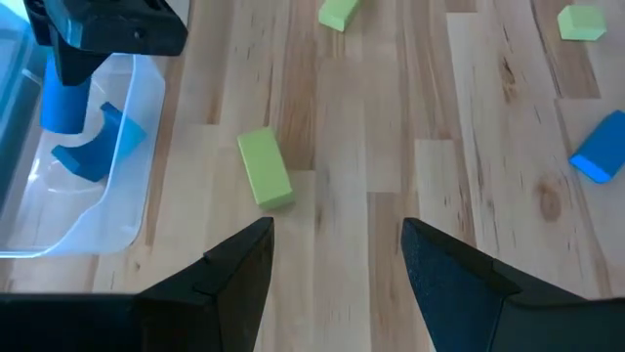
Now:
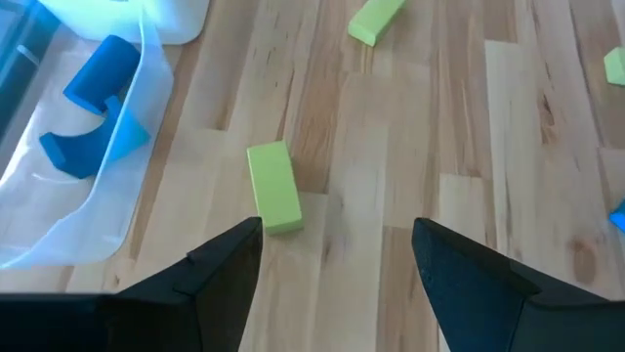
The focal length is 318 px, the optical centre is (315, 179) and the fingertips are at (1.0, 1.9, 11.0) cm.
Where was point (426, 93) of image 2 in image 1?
[395, 68]
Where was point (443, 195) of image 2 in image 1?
[419, 158]
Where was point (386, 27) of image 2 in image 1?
[353, 12]
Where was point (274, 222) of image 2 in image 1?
[267, 198]
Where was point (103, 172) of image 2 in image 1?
[113, 171]
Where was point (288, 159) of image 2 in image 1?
[275, 143]
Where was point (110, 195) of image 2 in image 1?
[122, 191]
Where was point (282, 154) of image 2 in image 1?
[270, 139]
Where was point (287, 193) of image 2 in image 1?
[277, 172]
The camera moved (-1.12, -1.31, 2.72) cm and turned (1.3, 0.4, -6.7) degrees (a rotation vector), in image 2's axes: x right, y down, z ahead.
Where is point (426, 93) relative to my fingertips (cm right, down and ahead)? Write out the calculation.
Match in image 1: (395, 68)
Lens distortion: small
With the camera's turn undone = (395, 68) rotated by (-1.3, -0.4, 6.7) degrees = (404, 86)
Shift in x = 404 - 426 = -22 px
Pixels from centre = 404 - 315 = 89 px
Depth = (focal length × move right - pixels from centre × move ahead) / shift = (318 × (-1.12) - 89 × 2.72) / (-22) = (-356.16 - 242.08) / (-22) = -598.24 / (-22) = 27.2 cm
Right of the camera = (x - centre x) × depth / focal length = (426 - 315) × 27.2 / 318 = 9.5 cm
Down from the camera = (y - centre y) × depth / focal length = (93 - 179) × 27.2 / 318 = -7.4 cm
Offset = (right, down, depth) - fingertips = (9.5, -7.4, 27.2) - (1.0, 1.9, 11.0) = (8.5, -9.3, 16.2) cm
Between the fingers? no
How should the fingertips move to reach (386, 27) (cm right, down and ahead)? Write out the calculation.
Match in image 1: (353, 12)
Lens distortion: small
With the camera's turn undone = (353, 12) rotated by (-1.3, -0.4, 6.7) degrees = (369, 27)
Shift in x = 369 - 386 = -17 px
Pixels from centre = 369 - 315 = 54 px
Depth = (focal length × move right - pixels from centre × move ahead) / shift = (318 × (-1.12) - 54 × 2.72) / (-17) = (-356.16 - 146.88) / (-17) = -503.04 / (-17) = 29.6 cm
Right of the camera = (x - centre x) × depth / focal length = (386 - 315) × 29.6 / 318 = 6.6 cm
Down from the camera = (y - centre y) × depth / focal length = (27 - 179) × 29.6 / 318 = -14.1 cm
Offset = (right, down, depth) - fingertips = (6.6, -14.1, 29.6) - (1.0, 1.9, 11.0) = (5.6, -16.0, 18.6) cm
Between the fingers? no
